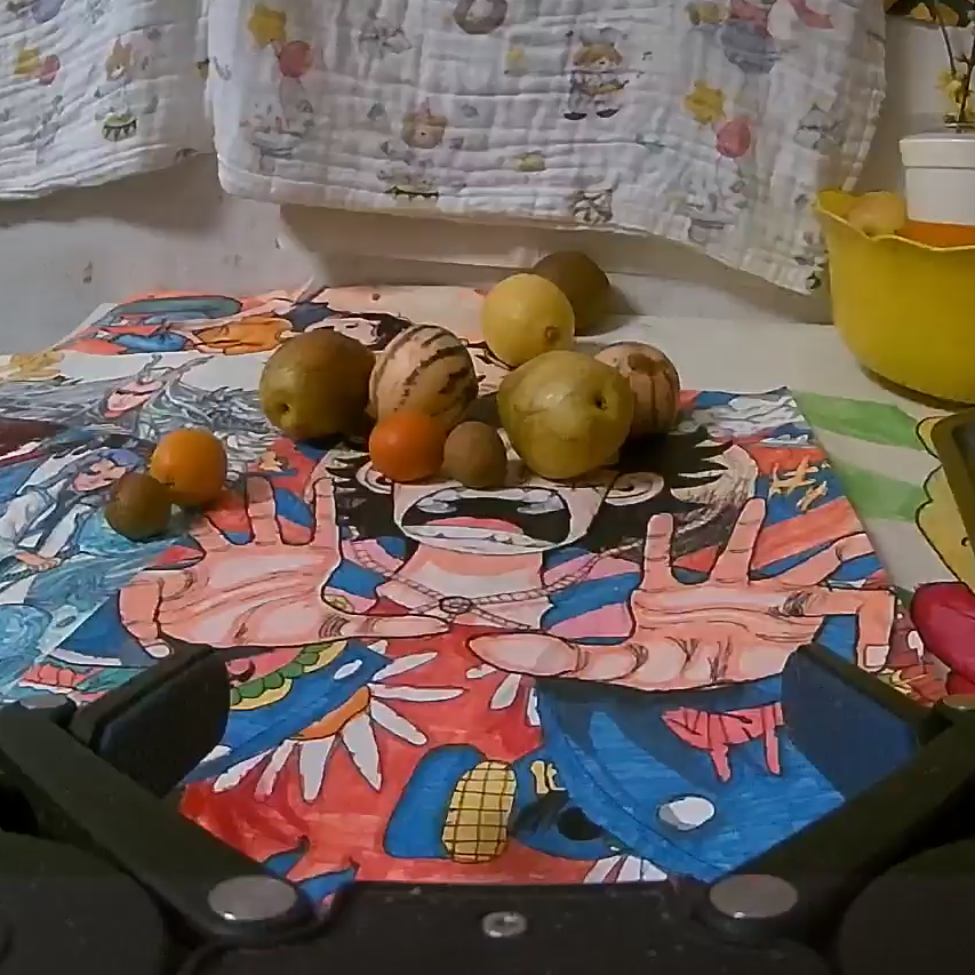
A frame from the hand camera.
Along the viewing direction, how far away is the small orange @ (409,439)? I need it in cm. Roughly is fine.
37
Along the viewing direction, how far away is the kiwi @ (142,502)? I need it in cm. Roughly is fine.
32
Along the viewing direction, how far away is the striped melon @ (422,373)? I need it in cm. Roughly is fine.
39
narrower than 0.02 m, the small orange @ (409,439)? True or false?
False
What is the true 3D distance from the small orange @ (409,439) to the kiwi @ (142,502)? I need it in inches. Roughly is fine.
5
